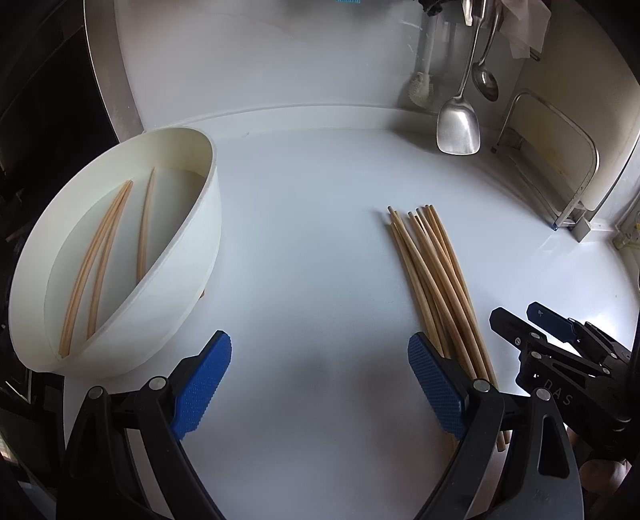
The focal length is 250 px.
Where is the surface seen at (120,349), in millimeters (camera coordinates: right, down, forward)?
(-121, 49, 106)

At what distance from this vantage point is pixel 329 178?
0.279 meters

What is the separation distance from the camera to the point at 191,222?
0.425 feet

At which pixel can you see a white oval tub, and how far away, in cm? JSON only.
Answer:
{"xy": [199, 223], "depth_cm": 14.2}

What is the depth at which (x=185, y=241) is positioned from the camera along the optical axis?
12.9cm

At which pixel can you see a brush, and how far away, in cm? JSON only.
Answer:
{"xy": [421, 88], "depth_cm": 29.5}

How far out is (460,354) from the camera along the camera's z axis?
0.522ft

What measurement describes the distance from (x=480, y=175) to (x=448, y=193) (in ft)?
0.364

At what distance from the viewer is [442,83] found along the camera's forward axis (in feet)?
0.954

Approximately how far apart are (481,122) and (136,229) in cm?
58.5

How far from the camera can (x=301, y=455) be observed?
5.00 inches

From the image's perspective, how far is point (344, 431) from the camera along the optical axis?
0.137 m

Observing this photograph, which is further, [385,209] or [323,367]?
[385,209]

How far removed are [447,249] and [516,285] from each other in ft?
0.305

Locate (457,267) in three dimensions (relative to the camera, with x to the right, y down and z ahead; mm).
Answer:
(130, 0, 208)

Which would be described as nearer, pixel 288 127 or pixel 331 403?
pixel 331 403

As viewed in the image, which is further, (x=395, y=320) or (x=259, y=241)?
(x=259, y=241)

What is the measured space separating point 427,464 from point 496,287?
17.6 centimetres

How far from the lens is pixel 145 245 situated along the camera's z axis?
18.8 cm
